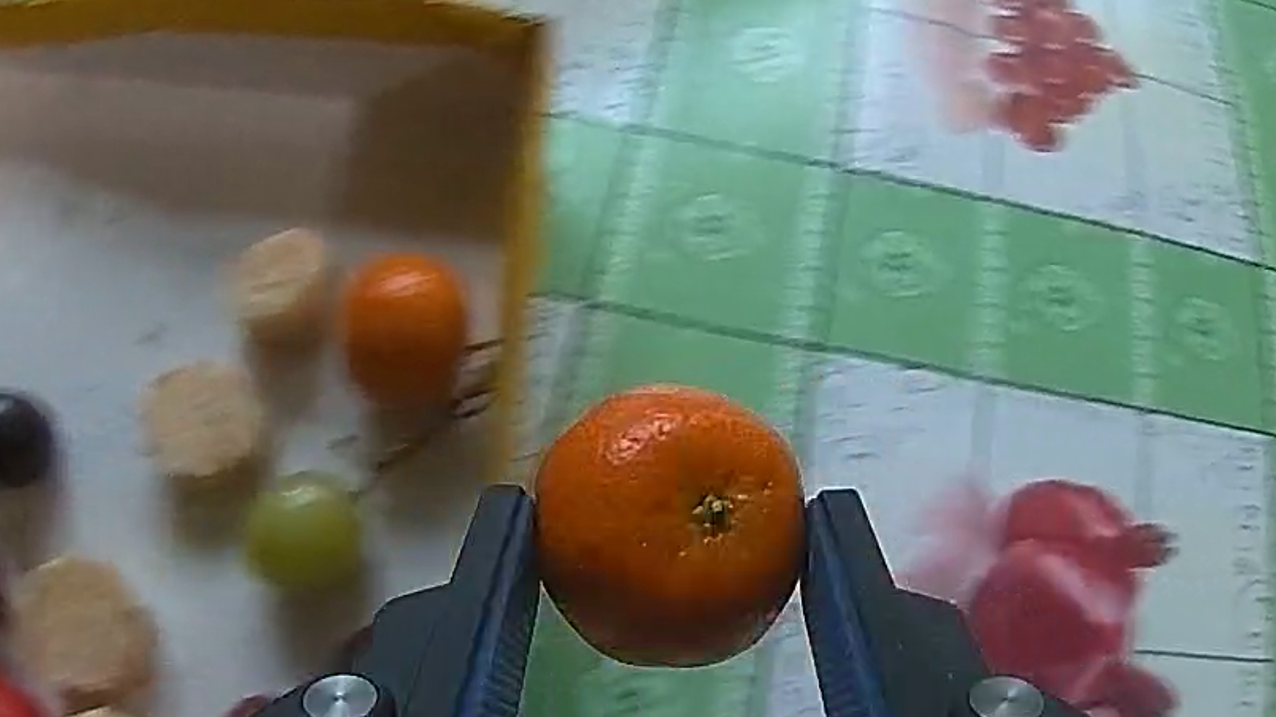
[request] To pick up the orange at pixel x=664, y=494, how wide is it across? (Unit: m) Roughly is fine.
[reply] It measures about 0.03 metres.
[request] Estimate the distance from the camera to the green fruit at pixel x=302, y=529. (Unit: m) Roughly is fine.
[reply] I'd estimate 0.19 metres.
